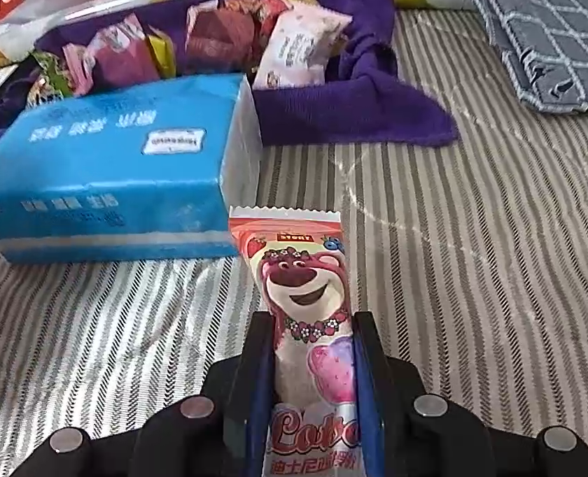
pixel [239, 25] distance from lens: 26.6 cm
pixel [136, 385] depth (from camera): 17.1 cm
long pink bear-print snack stick (x, y): [307, 360]
